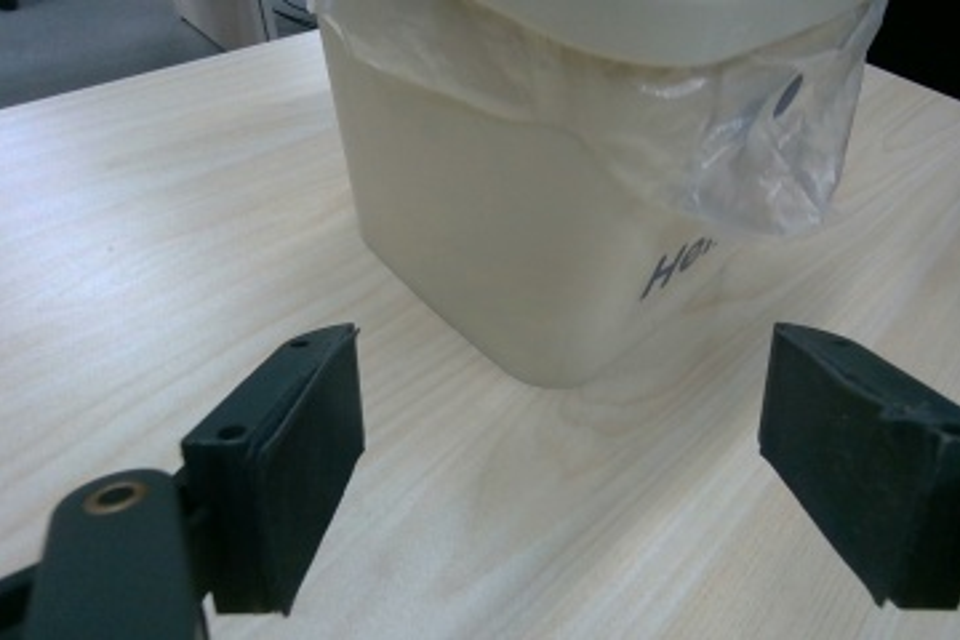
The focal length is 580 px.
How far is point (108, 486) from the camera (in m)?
0.06
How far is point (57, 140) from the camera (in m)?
0.30
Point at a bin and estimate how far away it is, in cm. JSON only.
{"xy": [580, 134], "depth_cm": 13.9}
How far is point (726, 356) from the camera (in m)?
0.25
